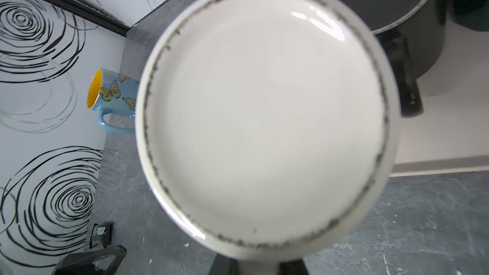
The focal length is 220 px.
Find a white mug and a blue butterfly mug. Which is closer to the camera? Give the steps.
White mug: pixel (267, 117), depth ≈ 7.0 cm
Blue butterfly mug: pixel (113, 88), depth ≈ 46.6 cm
Depths: 7.0 < 46.6
Answer: white mug
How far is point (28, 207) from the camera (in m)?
0.609
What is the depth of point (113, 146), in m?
0.645
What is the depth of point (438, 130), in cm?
19.2
